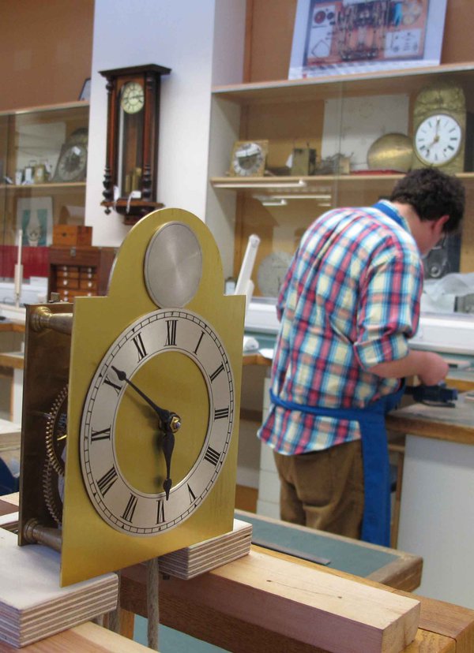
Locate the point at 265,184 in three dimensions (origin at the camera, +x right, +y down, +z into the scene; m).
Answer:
(0.17, -0.86, 4.77)

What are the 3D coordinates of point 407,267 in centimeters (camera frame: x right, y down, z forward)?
(41, -14, 189)

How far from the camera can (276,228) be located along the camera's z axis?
497cm

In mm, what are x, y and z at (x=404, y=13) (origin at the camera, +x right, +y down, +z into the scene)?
(912, -1702, 4309)

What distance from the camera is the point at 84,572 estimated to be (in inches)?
20.3

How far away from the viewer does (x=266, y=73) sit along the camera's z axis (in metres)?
5.08

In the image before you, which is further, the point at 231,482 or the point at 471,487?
the point at 471,487

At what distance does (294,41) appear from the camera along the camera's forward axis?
15.6 feet

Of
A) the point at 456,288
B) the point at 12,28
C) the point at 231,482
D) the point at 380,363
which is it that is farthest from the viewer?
the point at 12,28

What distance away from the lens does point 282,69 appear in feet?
16.5

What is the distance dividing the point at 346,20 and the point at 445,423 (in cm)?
314

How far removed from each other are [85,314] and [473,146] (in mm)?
3863

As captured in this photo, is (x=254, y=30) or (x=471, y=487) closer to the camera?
(x=471, y=487)

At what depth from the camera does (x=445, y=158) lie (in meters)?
4.12

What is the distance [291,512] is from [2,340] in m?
2.26

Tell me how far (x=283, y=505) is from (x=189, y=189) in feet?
9.80

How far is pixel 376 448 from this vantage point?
79.6 inches

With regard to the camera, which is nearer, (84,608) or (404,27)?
(84,608)

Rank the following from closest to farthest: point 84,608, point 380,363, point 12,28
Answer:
point 84,608, point 380,363, point 12,28

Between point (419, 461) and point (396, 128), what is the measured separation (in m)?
2.69

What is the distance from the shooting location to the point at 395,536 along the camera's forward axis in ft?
7.94

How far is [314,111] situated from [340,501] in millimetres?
3124

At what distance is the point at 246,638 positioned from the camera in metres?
0.60
